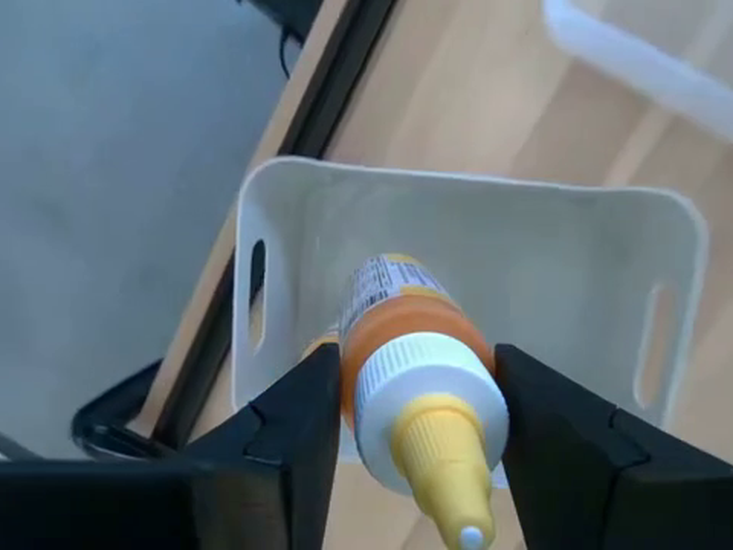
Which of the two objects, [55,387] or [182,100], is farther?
[55,387]

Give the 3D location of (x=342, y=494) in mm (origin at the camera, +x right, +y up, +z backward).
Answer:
(-16, -147, -330)

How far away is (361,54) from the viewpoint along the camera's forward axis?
267 millimetres

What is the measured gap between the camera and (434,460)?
2.89 inches

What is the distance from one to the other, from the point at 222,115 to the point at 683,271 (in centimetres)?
110.4

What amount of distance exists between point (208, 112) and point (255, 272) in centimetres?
99.4

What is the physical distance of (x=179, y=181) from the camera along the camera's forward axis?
1182 millimetres

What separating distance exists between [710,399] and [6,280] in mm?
1571

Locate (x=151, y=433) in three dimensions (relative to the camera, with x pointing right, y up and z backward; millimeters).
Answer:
(-141, -104, -323)

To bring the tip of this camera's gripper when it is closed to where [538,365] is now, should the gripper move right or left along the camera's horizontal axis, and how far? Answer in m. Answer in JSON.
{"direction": "right", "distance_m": 0.022}

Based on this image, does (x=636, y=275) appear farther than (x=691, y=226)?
Yes

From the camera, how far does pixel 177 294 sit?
1232 mm

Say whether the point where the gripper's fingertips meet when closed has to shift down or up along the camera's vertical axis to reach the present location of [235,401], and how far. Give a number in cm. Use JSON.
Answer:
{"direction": "down", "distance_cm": 4.0}

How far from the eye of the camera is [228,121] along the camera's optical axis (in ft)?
3.727

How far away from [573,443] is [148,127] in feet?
4.232

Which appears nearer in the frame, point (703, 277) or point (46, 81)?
point (703, 277)

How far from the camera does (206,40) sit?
3.657ft

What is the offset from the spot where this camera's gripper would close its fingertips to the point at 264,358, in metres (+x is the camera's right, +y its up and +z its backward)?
(-0.064, -0.023, -0.150)

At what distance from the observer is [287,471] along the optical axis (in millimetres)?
60

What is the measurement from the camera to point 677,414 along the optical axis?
0.935 feet

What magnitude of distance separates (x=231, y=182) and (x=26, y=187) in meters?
0.570

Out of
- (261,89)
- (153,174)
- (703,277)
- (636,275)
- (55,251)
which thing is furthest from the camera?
(55,251)

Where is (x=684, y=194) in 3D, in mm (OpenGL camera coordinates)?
(172, 43, -265)

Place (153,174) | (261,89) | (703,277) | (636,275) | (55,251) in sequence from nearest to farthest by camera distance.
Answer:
(636,275) → (703,277) → (261,89) → (153,174) → (55,251)

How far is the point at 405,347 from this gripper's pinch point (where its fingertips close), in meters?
0.021

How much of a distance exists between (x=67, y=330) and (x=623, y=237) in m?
1.415

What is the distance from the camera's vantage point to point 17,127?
1.242m
